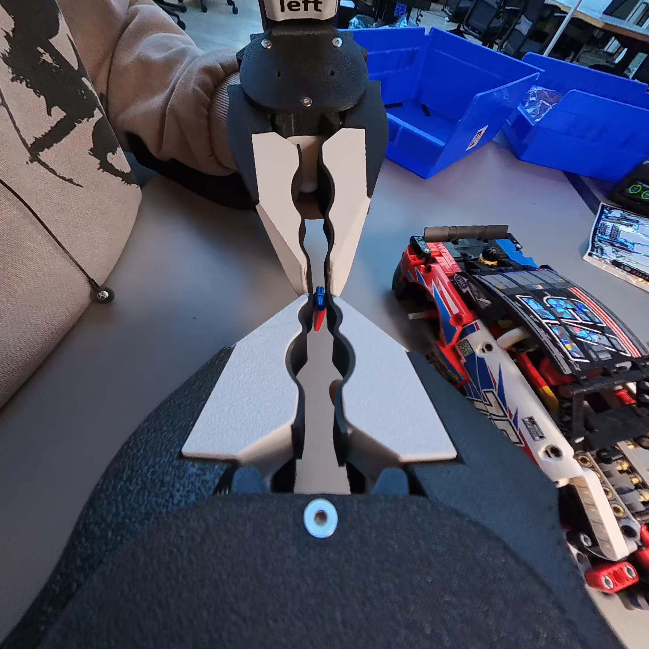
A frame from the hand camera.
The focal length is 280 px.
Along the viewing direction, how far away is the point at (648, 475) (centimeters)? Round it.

16 centimeters

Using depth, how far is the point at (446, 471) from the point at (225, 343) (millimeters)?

172 millimeters

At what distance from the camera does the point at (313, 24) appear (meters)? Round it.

0.16 meters

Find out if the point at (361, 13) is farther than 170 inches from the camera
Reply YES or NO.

NO

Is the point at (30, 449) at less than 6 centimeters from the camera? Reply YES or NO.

NO

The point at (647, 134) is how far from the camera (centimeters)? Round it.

43 centimeters

